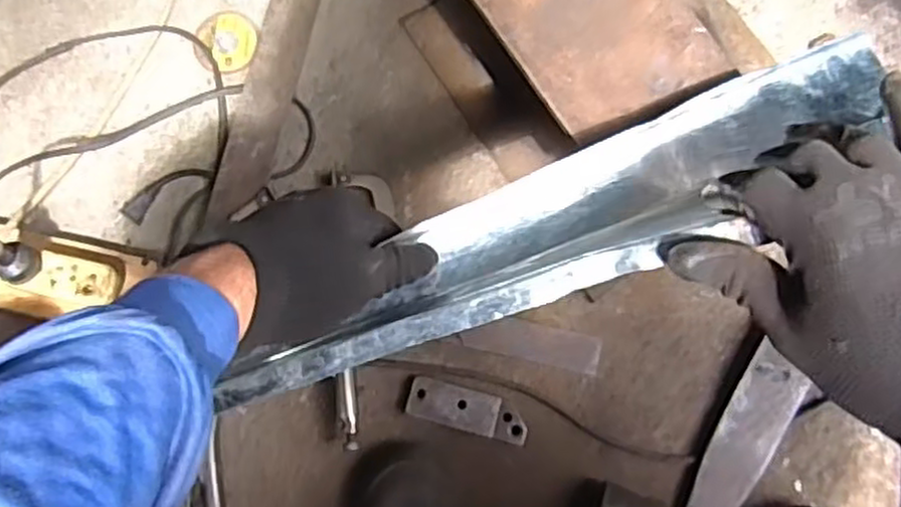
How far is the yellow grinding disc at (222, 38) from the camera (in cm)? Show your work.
Endpoints: (194, 47), (257, 47)
True span ≈ 6.6 cm
Apparent span = 257 - 194 = 63 px
Focal length ≈ 750 px
Depth = focal length · true span / apparent span = 750 · 6.6 / 63 = 78.6 cm
